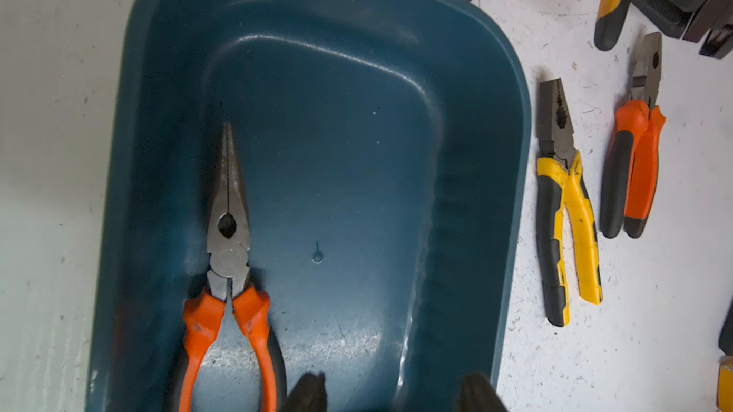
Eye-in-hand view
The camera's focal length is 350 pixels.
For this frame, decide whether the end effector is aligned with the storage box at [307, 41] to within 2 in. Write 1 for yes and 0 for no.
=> 0
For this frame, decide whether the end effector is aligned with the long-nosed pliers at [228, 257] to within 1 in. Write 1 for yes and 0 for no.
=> 0
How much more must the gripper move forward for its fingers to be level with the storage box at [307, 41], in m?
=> around 0.134 m
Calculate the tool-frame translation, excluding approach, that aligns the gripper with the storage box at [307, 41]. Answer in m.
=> 0.045 m left / 0.070 m up
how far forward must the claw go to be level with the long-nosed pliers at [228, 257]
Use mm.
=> around 71 mm
